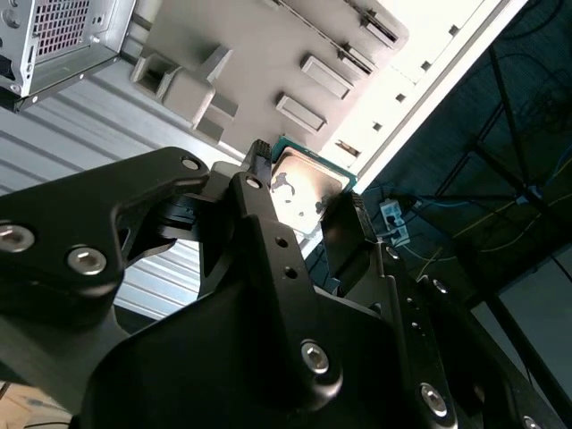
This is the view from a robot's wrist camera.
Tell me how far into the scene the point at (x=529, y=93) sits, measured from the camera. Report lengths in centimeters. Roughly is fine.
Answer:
approx. 120 centimeters
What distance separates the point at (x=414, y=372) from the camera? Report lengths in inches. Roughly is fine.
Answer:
approx. 3 inches
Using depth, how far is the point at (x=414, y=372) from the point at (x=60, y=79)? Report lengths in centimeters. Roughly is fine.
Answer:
approx. 30 centimeters
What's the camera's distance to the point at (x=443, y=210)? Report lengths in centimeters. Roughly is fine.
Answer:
approx. 144 centimeters
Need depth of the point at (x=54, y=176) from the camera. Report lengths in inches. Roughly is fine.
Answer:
approx. 17 inches
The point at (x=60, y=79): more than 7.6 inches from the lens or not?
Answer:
yes
